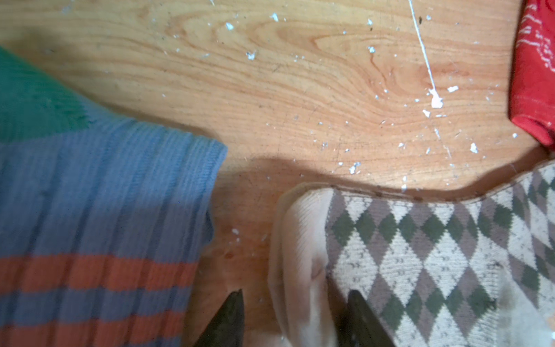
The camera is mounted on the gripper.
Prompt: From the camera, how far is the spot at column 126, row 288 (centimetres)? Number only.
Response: 8.3

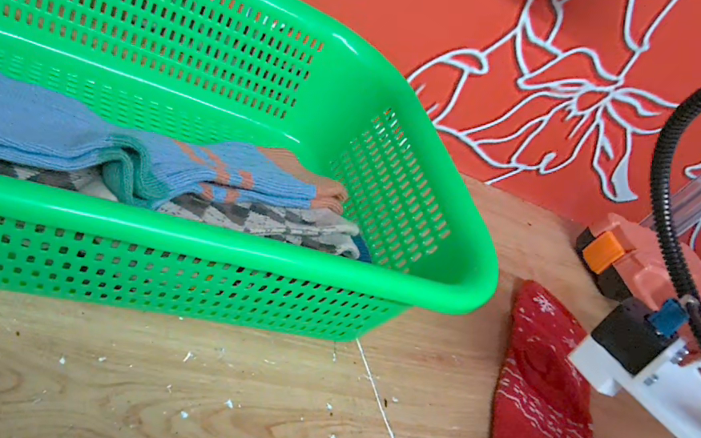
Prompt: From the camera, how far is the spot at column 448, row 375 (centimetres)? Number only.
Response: 39.5

